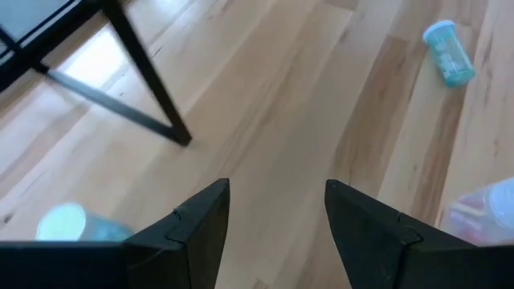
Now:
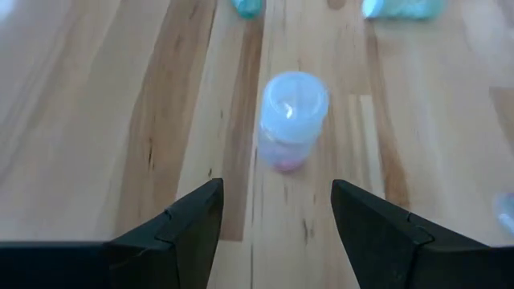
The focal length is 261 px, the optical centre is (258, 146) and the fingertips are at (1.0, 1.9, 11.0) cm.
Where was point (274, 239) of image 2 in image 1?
out of view
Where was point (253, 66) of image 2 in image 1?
[449, 133]
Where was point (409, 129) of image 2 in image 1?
out of view
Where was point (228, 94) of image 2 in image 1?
[423, 151]
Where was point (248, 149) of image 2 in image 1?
[435, 209]
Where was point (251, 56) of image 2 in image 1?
[449, 124]
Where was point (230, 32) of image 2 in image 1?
[430, 97]
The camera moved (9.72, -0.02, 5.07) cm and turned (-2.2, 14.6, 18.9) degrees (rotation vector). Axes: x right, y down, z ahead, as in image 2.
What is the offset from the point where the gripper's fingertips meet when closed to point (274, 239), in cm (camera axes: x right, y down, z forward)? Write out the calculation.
Match in image 1: out of view, so can't triangulate
Depth by eye ≈ 15.6 cm
Right of the camera = (x - centre x) * depth / focal length = (274 - 258) * 15.6 / 261 = 1.0 cm
Down from the camera = (y - centre y) * depth / focal length = (239 - 146) * 15.6 / 261 = 5.6 cm
Offset = (right, down, depth) - fingertips = (1.0, 5.6, 15.6) - (1.0, 1.9, 11.0) = (0.0, 3.7, 4.6) cm
If I closed now, would that point be between the fingertips? no
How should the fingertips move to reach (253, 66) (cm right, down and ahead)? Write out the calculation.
Match in image 1: (449, 133)
Lens distortion: small
With the camera's turn undone = (449, 133) rotated by (2.2, -14.6, -18.9) degrees = (350, 82)
Disparity in x = 350 - 253 = 97 px
Pixels from centre = 350 - 258 = 92 px
Depth = (focal length * move right - pixels from centre * move ahead) / disparity = (261 * 9.72 - 92 * 5.07) / 97 = (2536.92 - 466.44) / 97 = 2070.48 / 97 = 21.3 cm
Right of the camera = (x - centre x) * depth / focal length = (253 - 258) * 21.3 / 261 = -0.4 cm
Down from the camera = (y - centre y) * depth / focal length = (66 - 146) * 21.3 / 261 = -6.5 cm
Offset = (right, down, depth) - fingertips = (-0.4, -6.5, 21.3) - (1.0, 1.9, 11.0) = (-1.4, -8.4, 10.3) cm
If I closed now, would that point be between the fingertips? no
